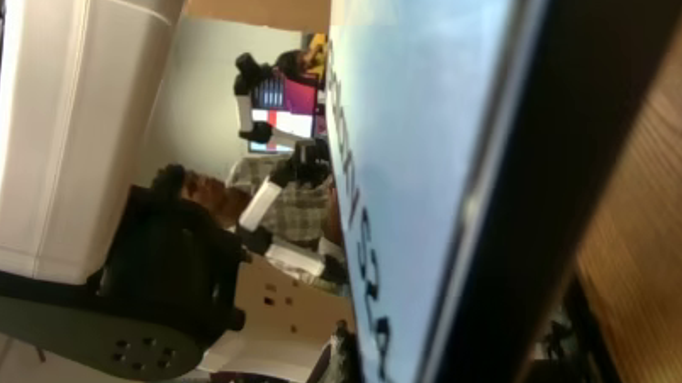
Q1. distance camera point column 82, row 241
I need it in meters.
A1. 0.264 m

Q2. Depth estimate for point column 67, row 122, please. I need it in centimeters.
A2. 22.4 cm

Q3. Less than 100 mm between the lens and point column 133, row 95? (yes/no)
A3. no

